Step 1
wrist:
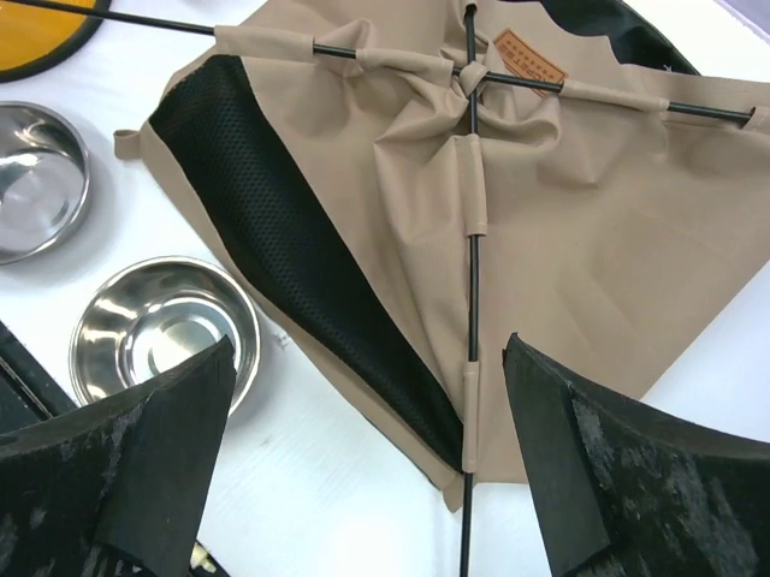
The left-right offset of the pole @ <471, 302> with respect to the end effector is 2.6 in right.
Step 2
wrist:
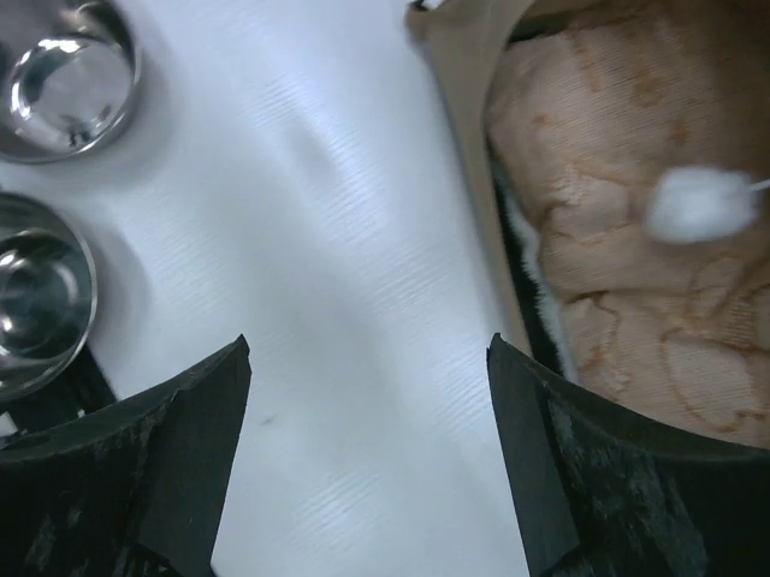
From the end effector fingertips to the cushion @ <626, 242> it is 7.6 in.
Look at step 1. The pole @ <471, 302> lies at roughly 13.0 in from the camera.
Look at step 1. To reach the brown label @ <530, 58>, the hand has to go right.
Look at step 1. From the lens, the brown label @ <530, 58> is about 15.1 in away.
